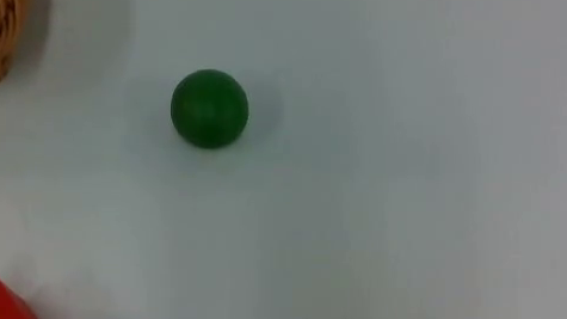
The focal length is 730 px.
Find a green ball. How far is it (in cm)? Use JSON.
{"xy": [209, 103], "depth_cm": 39.5}
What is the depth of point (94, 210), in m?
0.416
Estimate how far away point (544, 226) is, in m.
0.408
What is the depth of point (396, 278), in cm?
39.9
